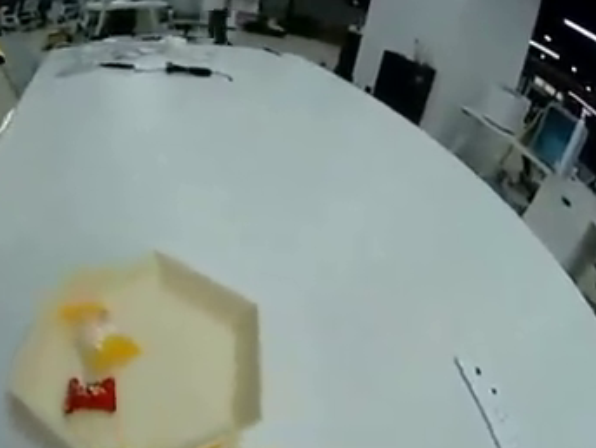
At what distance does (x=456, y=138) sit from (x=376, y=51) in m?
0.985

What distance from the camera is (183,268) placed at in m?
0.343

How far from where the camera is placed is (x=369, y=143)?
895 millimetres

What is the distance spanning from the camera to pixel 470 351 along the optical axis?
0.423 metres

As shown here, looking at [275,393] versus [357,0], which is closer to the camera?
[275,393]

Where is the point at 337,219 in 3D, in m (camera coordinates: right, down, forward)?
(0.061, -0.008, 0.560)

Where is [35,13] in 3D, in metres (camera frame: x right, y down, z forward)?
(-4.049, -4.059, 4.475)

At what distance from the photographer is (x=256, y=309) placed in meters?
0.325

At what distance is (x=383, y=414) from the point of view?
31.5 centimetres

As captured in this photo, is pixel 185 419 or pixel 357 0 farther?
pixel 357 0

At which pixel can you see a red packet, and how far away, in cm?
(91, 395), 22.3 cm

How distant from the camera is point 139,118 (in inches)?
27.08

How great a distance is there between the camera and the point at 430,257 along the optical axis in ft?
1.838

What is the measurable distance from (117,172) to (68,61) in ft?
2.858

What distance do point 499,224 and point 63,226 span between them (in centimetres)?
87.6

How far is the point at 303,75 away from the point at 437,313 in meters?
1.171

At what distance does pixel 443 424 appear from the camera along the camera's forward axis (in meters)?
0.324

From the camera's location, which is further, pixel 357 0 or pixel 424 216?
pixel 357 0
